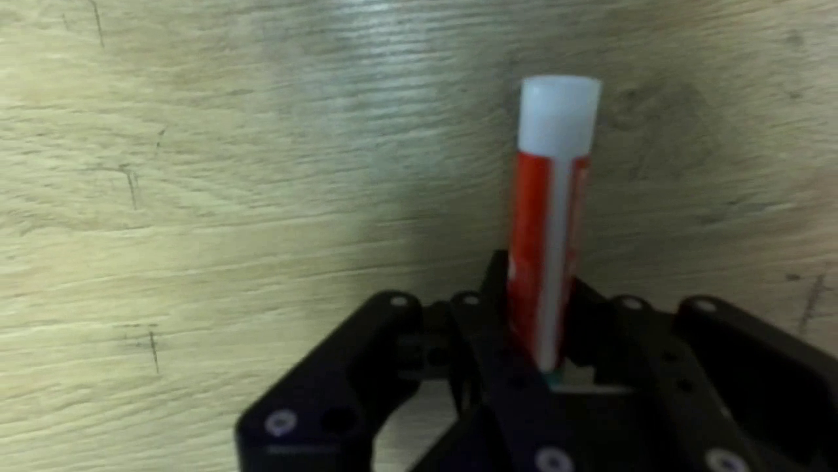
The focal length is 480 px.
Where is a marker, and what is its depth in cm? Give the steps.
Pixel: (560, 97)
Endpoints: (514, 217), (579, 226)
Size in pixels = √((579 - 514)² + (226 - 217)²) = 66 px
Physical size ≈ 1.9 cm
Depth = focal length × physical size / size in pixels = 480 × 1.9 / 66 = 13.8 cm
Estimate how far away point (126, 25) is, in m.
0.164
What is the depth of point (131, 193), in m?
0.174
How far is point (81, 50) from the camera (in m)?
0.166
